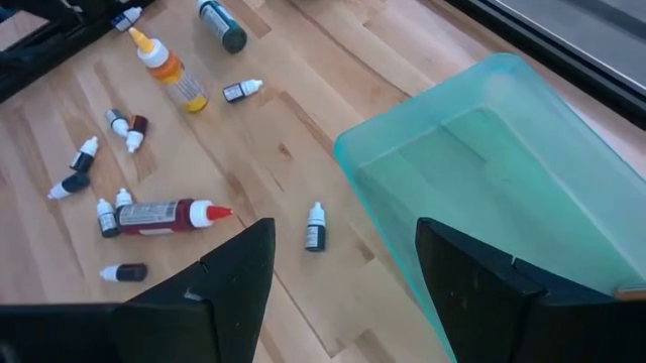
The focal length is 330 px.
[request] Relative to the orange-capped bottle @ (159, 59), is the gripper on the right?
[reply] yes
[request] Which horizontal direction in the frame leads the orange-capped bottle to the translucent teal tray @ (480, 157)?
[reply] right
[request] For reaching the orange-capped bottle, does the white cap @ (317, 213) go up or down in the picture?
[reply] up
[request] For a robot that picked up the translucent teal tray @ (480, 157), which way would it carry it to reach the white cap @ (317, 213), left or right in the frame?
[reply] left
